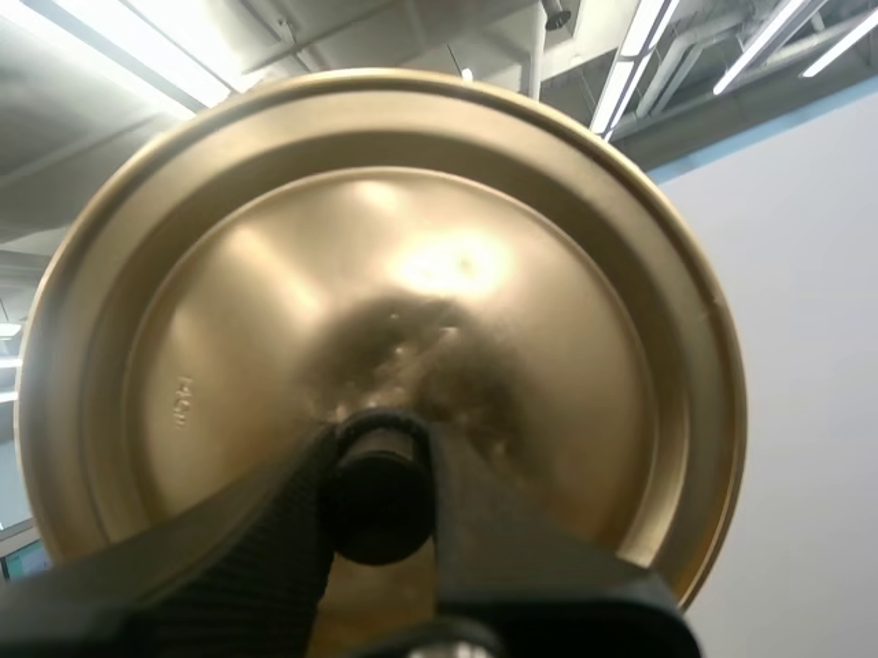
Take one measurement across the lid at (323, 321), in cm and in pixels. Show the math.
Actual size ≈ 16.7 cm
Endpoints: (37, 302), (737, 349)
Apparent size = sqrt((737 - 37)^2 + (349 - 302)^2) = 702 px
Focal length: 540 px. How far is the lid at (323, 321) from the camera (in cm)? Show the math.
Depth = focal length * actual size / apparent size = 540 * 16.7 / 702 = 12.8 cm
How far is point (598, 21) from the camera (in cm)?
297.3
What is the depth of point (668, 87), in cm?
387.2
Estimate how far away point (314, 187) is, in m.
0.13
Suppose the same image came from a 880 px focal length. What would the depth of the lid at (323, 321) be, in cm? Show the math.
Depth = focal length * actual size / apparent size = 880 * 16.7 / 702 = 20.9 cm
